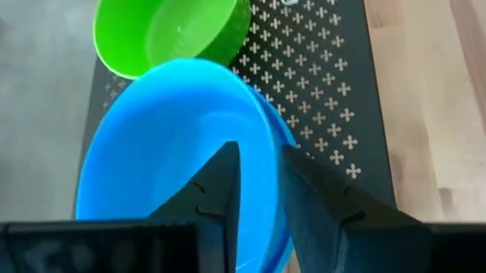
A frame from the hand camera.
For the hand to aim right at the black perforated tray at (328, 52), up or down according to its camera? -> Up.
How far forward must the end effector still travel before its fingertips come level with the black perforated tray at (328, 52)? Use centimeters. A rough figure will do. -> 10 cm.
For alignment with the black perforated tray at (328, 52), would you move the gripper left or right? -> Right.
